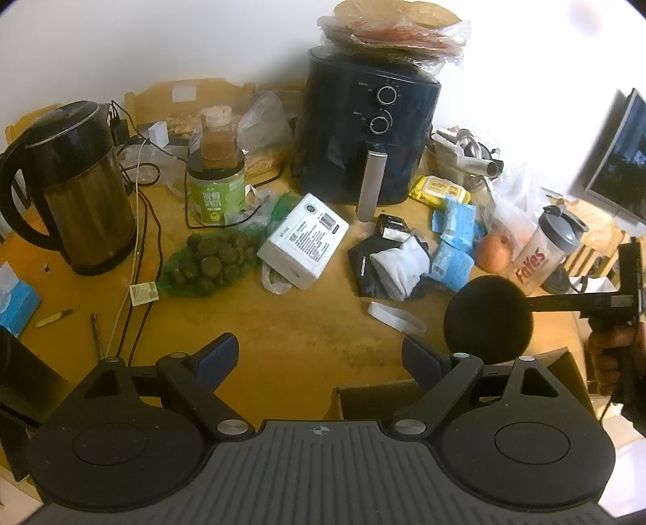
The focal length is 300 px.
**What's the z-distance of the spot at pixel 497,290 from the camera?
a: 66.1cm
b: 32.9cm
c: 16.4cm
d: 8.1cm**
b

**What is the direct line distance between the spot at pixel 345,338 and the tall dark air fryer seen at 369,133?
a: 31.6cm
b: 58.2cm
c: 17.2cm
d: 107.2cm**
a

**From where this photo was taken, how far away is the tall dark air fryer seen at 369,133?
a: 44.3cm
b: 26.8cm
c: 73.2cm
d: 16.2cm**
a

**How far back from the lens is the open brown cardboard box seen at 565,364?
a: 14.4cm
b: 21.7cm**
b

**Estimate the distance from the camera to the spot at pixel 155,146.
a: 52.9cm
b: 26.6cm**
a

